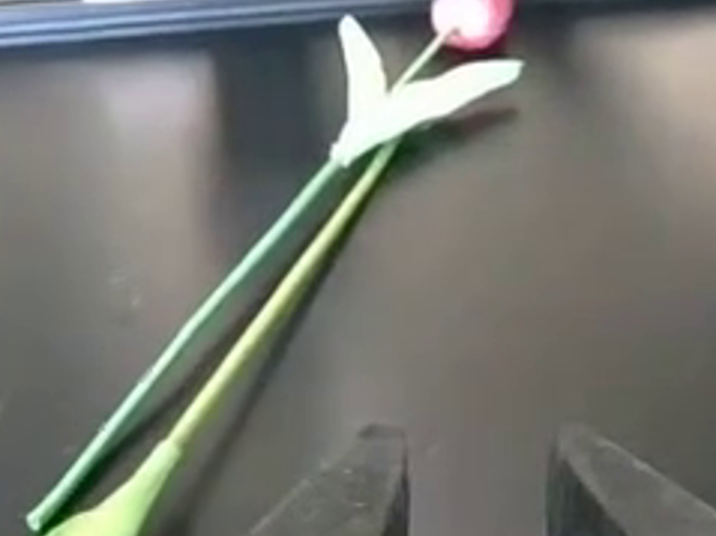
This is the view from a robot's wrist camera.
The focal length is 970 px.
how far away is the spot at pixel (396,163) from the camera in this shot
Around 37.5 cm.
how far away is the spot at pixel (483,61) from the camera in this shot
Around 44.2 cm.
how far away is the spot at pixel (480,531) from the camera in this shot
Around 23.6 cm.
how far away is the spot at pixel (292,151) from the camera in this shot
Around 38.2 cm.
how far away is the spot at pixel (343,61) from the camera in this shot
Around 44.3 cm.
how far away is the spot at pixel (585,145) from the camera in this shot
Around 38.2 cm.
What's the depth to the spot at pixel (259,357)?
Around 28.9 cm.
